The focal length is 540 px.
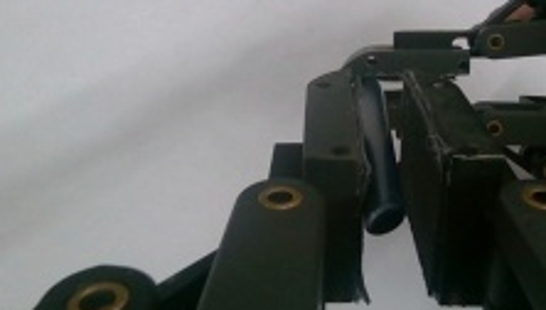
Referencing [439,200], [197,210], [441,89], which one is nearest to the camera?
[439,200]

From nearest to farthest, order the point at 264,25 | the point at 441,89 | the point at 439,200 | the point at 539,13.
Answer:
the point at 439,200
the point at 441,89
the point at 539,13
the point at 264,25

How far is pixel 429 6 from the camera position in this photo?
320 mm

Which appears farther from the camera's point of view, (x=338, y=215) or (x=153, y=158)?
(x=153, y=158)

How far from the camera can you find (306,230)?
0.071 meters

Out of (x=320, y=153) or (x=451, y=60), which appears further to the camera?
(x=451, y=60)

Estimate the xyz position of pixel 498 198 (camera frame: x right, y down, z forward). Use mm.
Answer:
(33, 6, 75)

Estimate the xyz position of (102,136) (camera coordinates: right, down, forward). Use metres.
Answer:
(-0.060, -0.007, 0.195)

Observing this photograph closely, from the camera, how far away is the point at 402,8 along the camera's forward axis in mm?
307

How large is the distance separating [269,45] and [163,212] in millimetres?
98

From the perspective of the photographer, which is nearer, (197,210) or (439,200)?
(439,200)

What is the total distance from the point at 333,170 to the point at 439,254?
2.1 centimetres

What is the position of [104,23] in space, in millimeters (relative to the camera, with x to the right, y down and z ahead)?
(-67, -53, 217)

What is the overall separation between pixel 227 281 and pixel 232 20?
0.200m

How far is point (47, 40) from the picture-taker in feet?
0.668

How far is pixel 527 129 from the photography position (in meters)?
0.149

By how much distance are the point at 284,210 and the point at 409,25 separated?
0.255 metres

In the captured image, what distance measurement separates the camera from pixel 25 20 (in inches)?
8.02

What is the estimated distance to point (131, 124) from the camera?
0.202m

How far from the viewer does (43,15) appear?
8.17 inches

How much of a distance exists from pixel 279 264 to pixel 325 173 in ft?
0.079

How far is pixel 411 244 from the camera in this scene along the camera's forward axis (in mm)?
230
